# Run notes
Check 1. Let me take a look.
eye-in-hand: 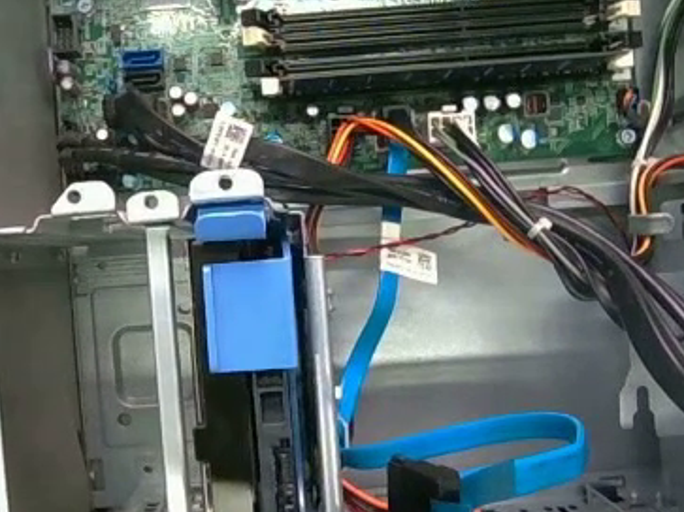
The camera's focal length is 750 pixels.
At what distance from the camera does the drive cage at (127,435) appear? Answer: That's 32.4 centimeters.
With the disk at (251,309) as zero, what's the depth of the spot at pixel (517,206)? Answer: By about 9.2 centimeters.
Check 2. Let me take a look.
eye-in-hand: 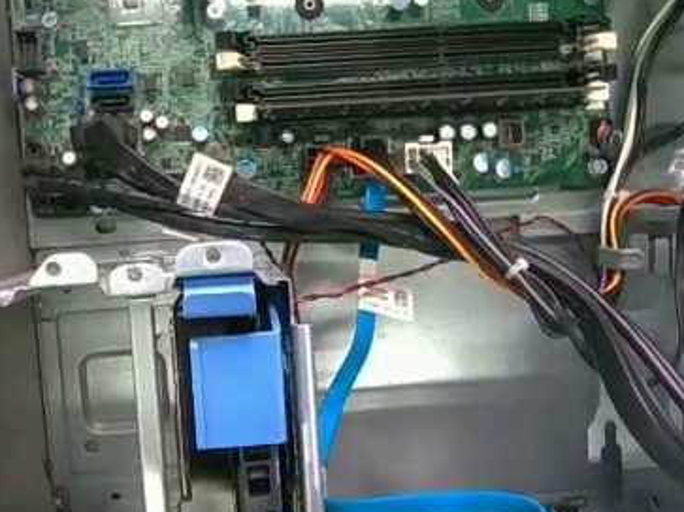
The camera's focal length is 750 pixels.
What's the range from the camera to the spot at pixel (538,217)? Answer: Roughly 33.1 centimeters.
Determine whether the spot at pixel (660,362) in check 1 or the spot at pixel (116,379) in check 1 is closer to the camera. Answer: The spot at pixel (660,362) in check 1 is nearer.
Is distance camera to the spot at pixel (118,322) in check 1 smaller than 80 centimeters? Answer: yes
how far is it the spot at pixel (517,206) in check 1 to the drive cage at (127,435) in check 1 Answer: 19.3 centimeters
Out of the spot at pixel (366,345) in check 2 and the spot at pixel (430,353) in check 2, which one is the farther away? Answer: That would be the spot at pixel (430,353) in check 2.
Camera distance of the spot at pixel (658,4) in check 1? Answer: Depth: 34.0 centimeters.
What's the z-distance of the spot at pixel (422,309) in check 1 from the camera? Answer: 34.3 centimeters.
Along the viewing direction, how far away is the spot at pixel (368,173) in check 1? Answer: I'd say 26.6 centimeters.
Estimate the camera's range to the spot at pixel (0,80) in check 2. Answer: Approximately 27.2 centimeters.
